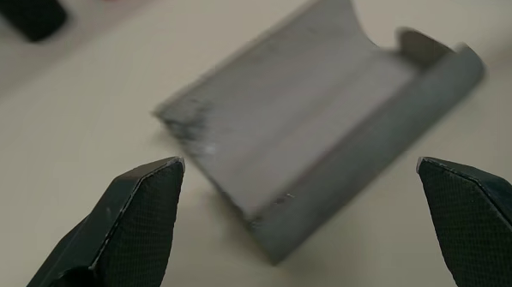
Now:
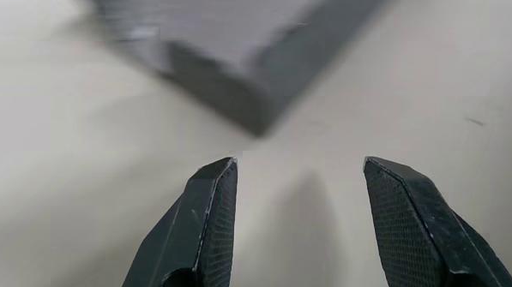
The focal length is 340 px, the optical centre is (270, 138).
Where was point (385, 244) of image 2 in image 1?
on the gripper
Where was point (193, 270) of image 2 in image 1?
on the gripper
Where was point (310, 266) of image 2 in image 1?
out of view
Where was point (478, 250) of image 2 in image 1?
on the gripper
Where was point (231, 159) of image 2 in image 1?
on the gripper
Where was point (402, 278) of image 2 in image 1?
on the gripper
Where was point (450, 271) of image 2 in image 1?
on the gripper
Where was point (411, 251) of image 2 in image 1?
on the gripper
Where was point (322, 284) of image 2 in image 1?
out of view
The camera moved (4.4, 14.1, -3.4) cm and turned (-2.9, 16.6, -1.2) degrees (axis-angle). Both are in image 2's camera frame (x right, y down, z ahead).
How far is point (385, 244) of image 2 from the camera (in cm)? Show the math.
In image 1: it moves with the camera, so can't triangulate
Depth by eye ≈ 8.8 cm
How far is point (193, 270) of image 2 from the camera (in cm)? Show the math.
In image 1: it moves with the camera, so can't triangulate
Depth by eye ≈ 5.9 cm
